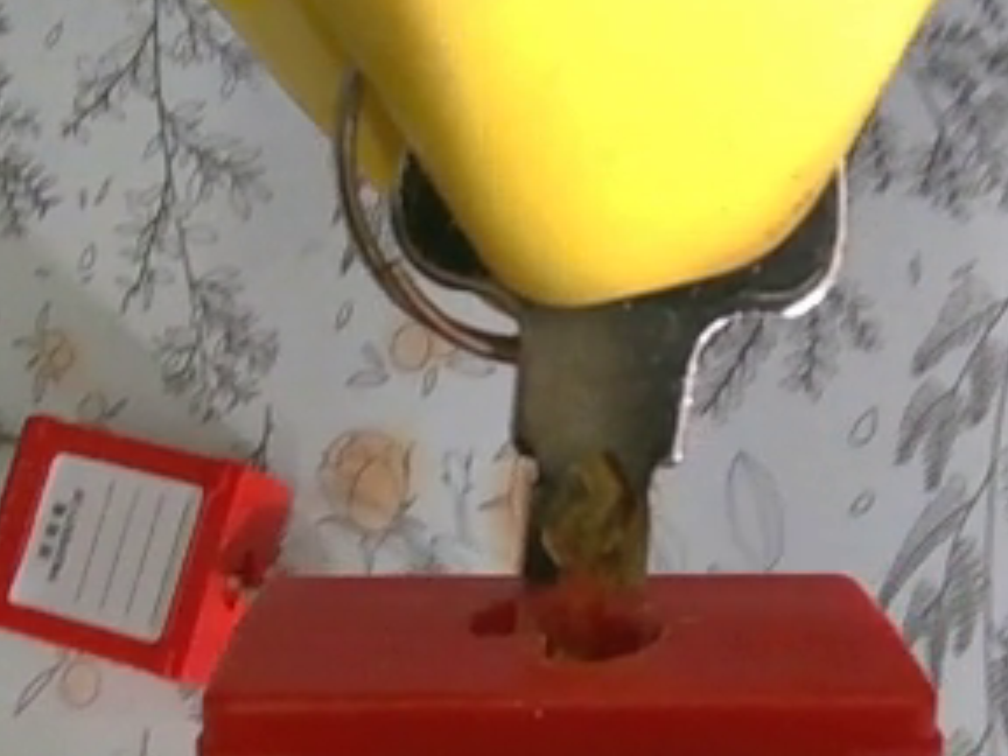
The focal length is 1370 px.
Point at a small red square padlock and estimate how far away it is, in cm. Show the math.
Pixel: (131, 547)
Endpoints: (4, 626), (53, 418)
Size in pixels = √((53 − 4)² + (626 − 418)²) = 214 px
True size ≈ 3.7 cm
Depth = focal length × true size / size in pixels = 1370 × 3.7 / 214 = 23.7 cm
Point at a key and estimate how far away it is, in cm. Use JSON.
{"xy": [603, 372], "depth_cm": 6.9}
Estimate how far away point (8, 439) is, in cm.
26.0
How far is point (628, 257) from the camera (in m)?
0.062
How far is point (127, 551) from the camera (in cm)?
23.2
